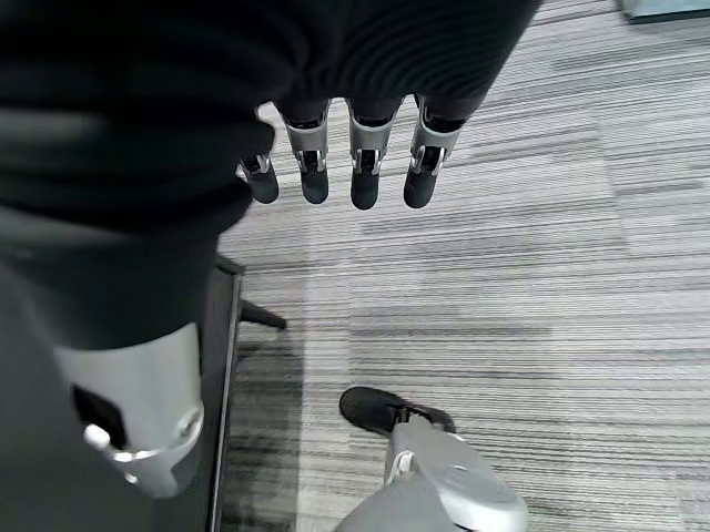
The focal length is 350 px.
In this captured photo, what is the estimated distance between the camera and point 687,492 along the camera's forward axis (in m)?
0.473

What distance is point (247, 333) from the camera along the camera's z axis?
702 mm

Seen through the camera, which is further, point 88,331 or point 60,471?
point 60,471

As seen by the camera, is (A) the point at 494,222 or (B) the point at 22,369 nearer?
(B) the point at 22,369

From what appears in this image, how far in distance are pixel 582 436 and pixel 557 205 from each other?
38.4cm

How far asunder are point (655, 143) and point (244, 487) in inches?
37.42

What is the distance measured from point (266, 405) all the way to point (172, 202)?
0.645 m

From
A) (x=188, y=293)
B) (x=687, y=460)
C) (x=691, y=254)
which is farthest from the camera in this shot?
(x=691, y=254)

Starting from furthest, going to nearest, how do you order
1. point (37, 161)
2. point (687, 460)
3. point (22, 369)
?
point (687, 460) → point (22, 369) → point (37, 161)

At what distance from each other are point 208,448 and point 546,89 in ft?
2.838

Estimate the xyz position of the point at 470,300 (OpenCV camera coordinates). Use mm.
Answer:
(234, 30, 617)

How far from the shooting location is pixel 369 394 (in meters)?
0.595

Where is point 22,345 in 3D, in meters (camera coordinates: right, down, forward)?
(-0.203, 0.040, 0.226)

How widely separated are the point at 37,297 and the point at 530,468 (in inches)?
25.19

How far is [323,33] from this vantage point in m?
0.065

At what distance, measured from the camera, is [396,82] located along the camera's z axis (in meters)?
0.082

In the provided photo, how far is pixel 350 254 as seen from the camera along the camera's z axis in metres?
0.690

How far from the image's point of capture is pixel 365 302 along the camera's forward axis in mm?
652

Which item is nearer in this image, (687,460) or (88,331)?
(88,331)

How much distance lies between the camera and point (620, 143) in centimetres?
63.5

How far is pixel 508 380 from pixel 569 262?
229 millimetres

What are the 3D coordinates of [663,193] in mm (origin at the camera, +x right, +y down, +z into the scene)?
(552, -154, 592)

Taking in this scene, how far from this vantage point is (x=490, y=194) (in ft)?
2.187
